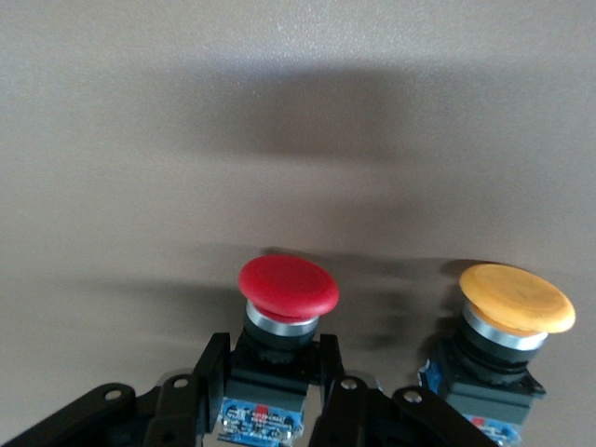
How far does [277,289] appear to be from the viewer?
0.136m

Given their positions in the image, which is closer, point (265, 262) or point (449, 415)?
point (449, 415)

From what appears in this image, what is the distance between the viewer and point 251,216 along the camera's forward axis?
0.157m

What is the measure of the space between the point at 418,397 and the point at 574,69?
12.3cm

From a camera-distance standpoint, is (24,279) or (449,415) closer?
(449,415)

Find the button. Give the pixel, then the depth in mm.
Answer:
(284, 308), 132 mm

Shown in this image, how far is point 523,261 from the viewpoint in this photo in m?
0.152

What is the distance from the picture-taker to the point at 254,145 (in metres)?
0.146

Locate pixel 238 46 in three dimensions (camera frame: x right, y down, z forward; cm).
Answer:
(-2.3, -6.7, 13.3)

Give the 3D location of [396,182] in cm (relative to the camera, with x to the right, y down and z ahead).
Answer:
(3.9, -1.7, 14.6)

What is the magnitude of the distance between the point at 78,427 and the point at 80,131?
0.114m

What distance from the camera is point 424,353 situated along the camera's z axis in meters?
0.173

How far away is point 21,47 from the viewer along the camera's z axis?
0.141 meters

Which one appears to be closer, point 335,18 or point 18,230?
point 335,18

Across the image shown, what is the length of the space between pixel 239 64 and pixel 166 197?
0.064 meters

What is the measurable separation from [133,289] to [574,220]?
0.198 metres

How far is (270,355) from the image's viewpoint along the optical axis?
14.2cm

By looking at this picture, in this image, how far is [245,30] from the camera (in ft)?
0.430
